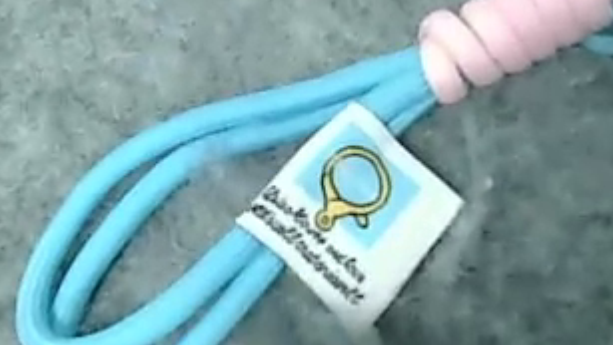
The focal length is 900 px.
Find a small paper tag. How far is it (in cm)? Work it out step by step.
Position in the image: (354, 212)
Opposite edges: (299, 275), (411, 155)
Size in the image = sqrt((411 - 299)**2 + (275 - 155)**2) = 164 px
Real size ~ 2.8 cm
Distance from the camera = focal length * real size / size in the image = 900 * 2.8 / 164 = 15.4 cm
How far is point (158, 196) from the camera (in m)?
0.165
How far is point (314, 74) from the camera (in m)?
0.170
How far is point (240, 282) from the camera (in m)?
0.153
